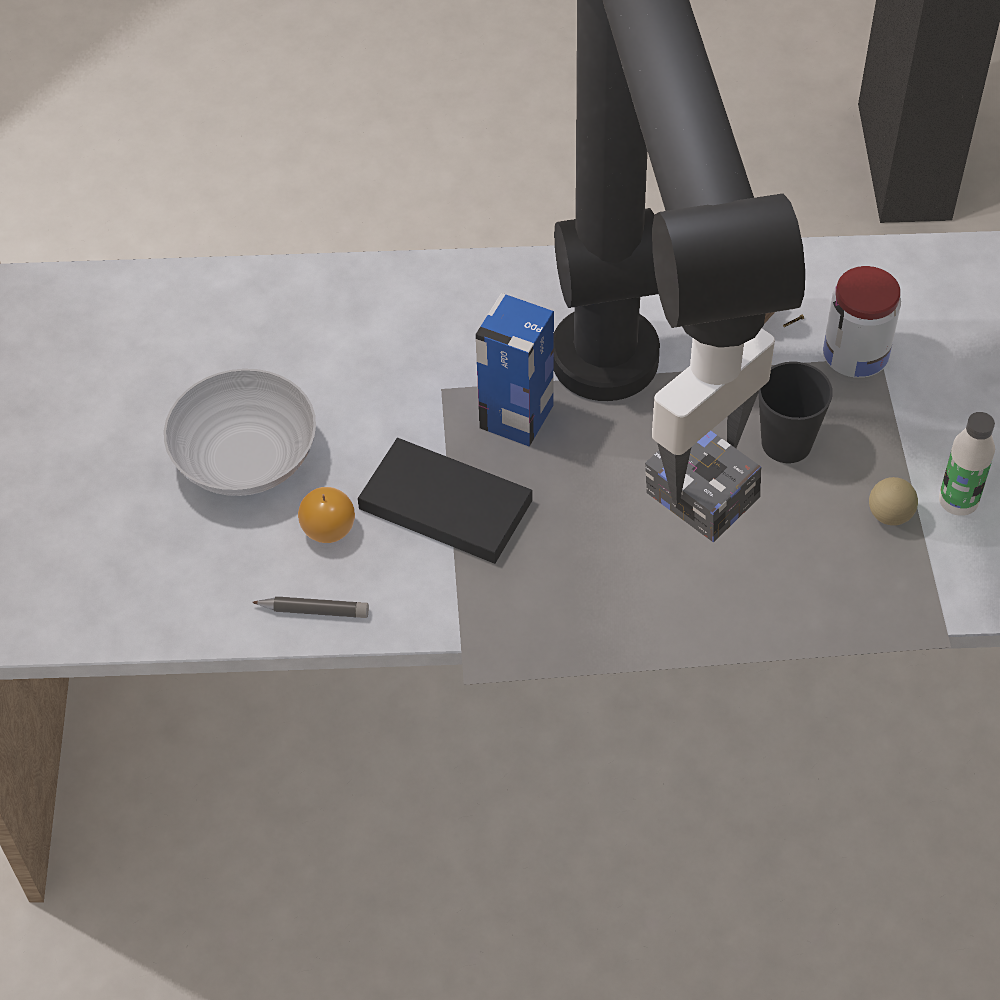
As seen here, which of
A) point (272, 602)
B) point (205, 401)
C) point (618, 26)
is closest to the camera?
point (618, 26)

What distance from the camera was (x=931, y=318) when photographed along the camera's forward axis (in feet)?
8.365

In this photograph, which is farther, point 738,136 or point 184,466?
point 738,136

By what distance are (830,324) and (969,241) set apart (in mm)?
297

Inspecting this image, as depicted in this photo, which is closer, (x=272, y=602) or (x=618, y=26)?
(x=618, y=26)

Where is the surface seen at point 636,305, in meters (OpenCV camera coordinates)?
(0.164, -0.234, 2.402)

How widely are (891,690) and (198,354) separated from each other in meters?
1.142

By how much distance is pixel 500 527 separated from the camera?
7.695 feet

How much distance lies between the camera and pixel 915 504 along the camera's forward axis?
233.4cm

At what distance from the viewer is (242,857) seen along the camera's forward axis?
2.810m

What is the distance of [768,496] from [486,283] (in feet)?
1.586

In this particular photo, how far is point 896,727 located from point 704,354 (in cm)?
123.9

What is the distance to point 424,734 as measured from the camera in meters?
2.917

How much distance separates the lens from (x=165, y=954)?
2.728 m

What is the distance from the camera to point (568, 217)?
350.5 cm

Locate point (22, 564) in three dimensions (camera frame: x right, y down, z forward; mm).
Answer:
(-563, 76, 2357)

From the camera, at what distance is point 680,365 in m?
2.513

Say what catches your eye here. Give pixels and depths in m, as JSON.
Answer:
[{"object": "box", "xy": [515, 368], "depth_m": 2.330}, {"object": "cup", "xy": [792, 410], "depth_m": 2.434}]
